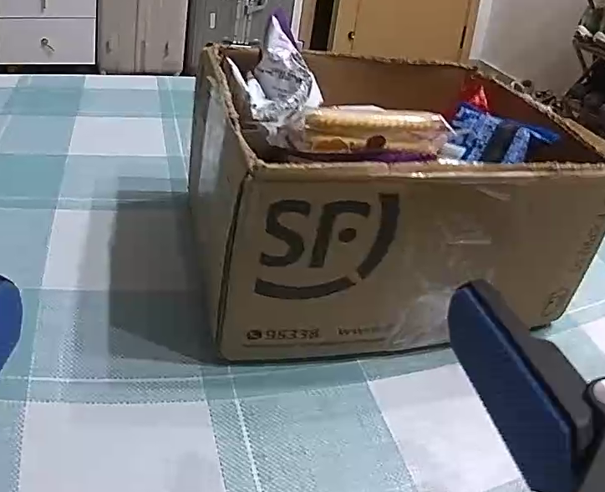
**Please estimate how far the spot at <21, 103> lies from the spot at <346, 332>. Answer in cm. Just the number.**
47.8

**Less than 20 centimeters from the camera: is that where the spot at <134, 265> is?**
no

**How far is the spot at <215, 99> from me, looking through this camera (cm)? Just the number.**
29.3

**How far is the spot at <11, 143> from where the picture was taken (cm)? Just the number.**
45.5

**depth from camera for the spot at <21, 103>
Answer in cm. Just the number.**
52.9

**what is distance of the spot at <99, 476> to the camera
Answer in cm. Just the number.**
22.5

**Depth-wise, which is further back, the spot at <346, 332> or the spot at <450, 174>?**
spot at <346, 332>

